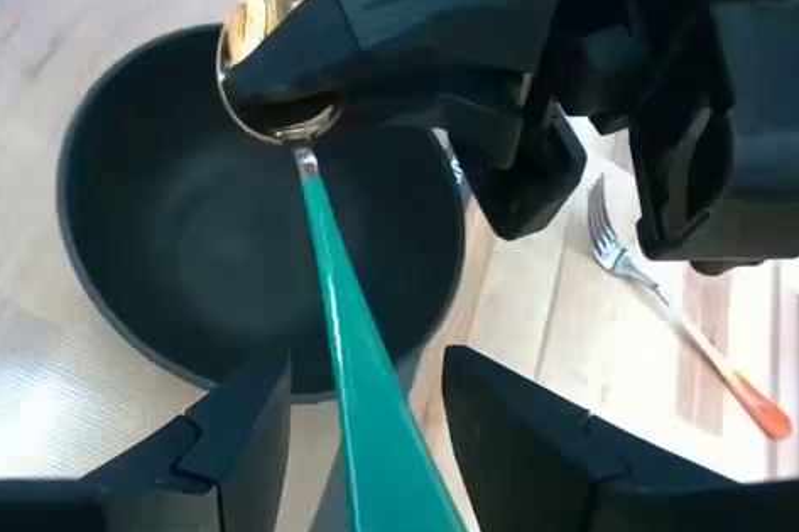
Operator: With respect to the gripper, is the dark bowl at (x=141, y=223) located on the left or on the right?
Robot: Pretty sure it's left.
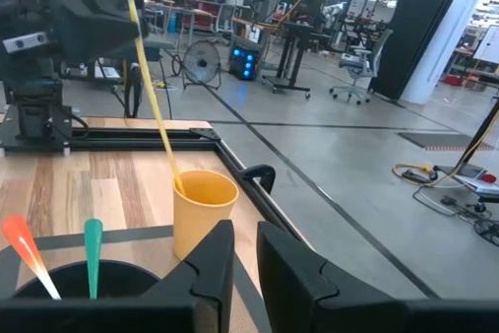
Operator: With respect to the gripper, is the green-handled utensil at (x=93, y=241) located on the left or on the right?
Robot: Pretty sure it's left.
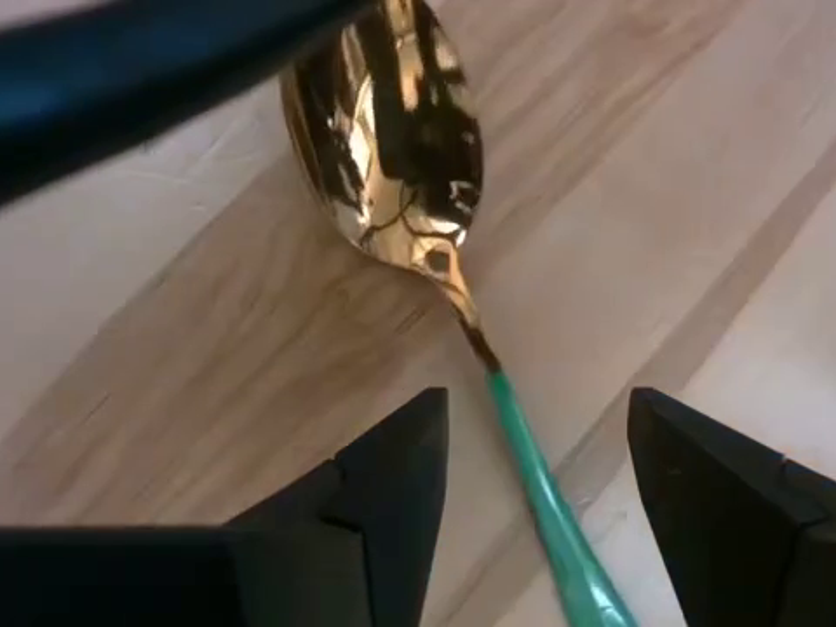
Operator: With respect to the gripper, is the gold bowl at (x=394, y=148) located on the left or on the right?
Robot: Pretty sure it's left.
